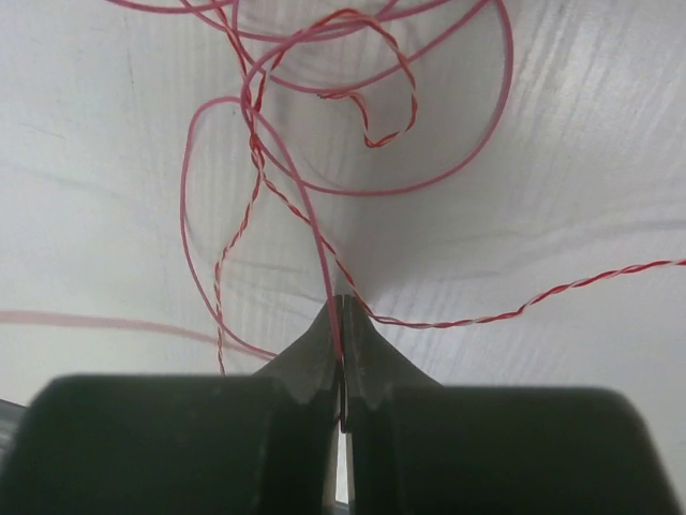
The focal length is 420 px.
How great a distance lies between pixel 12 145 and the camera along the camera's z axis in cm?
14.9

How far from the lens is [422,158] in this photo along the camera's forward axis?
0.122 metres

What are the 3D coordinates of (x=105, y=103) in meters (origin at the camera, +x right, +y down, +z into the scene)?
(-0.077, -0.051, 0.133)

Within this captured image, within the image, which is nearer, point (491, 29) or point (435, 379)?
point (491, 29)

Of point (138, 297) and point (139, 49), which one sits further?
point (138, 297)

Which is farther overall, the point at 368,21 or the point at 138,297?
the point at 138,297

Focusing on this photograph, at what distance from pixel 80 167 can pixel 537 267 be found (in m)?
0.159

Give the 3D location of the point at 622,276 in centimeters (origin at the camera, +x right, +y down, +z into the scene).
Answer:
(8.5, 0.4, 12.7)

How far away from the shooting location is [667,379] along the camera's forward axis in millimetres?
142

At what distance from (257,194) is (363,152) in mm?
39

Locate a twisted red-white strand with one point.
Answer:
(536, 299)

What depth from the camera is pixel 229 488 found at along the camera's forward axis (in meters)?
0.030

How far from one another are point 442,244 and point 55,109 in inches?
5.33

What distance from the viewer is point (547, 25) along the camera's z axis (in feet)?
0.327

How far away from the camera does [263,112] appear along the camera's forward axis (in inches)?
4.89

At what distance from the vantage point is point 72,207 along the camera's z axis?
0.157m

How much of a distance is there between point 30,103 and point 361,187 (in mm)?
115

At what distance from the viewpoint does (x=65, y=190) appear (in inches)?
6.05
